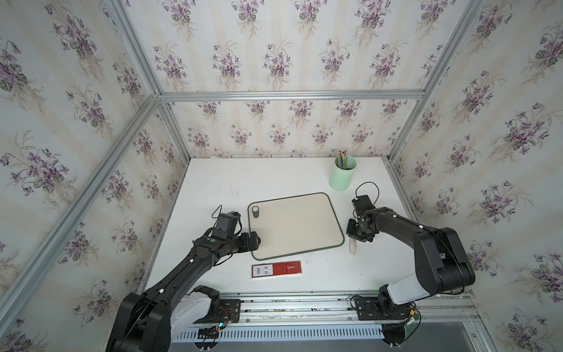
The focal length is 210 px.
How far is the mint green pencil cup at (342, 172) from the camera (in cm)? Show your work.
Edge pixels: (336, 190), (348, 155)
Real size ≈ 18.6 cm
Apparent size = √((348 − 336)² + (190 − 155)²) = 37 px
Distance from the camera = focal length × real size / apparent size = 210 × 18.6 / 37 = 105.6 cm
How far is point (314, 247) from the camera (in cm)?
88.2
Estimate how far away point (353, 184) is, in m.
1.112
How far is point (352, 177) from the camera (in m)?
1.062
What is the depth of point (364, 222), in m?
0.706
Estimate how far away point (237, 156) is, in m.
1.263
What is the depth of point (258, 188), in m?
1.080
